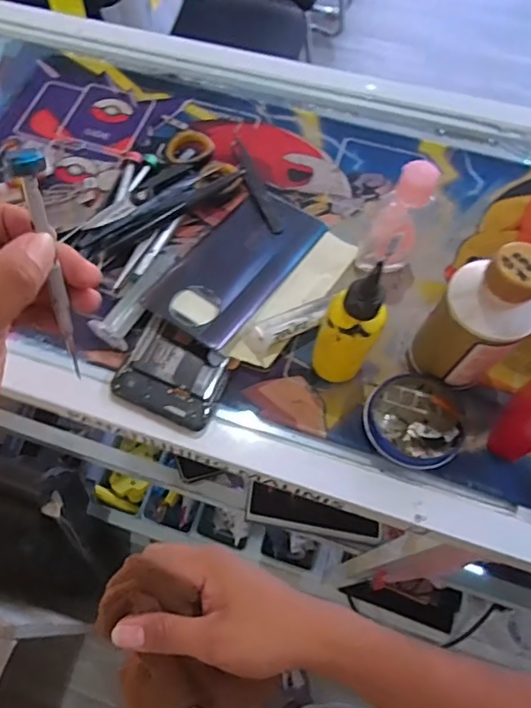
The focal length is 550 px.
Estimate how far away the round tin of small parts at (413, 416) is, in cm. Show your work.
Edges: (362, 423), (463, 423)
True size: about 6.9 cm
Size in the image = 463 - 362 = 101 px
Distance = focal length * true size / size in the image = 550 * 6.9 / 101 = 37.6 cm
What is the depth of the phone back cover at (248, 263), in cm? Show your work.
Edges: (289, 203), (179, 328)
True size: about 13.1 cm
Size in the image = sqrt((289 - 179)^2 + (328 - 203)^2) = 167 px
Distance = focal length * true size / size in the image = 550 * 13.1 / 167 = 43.1 cm
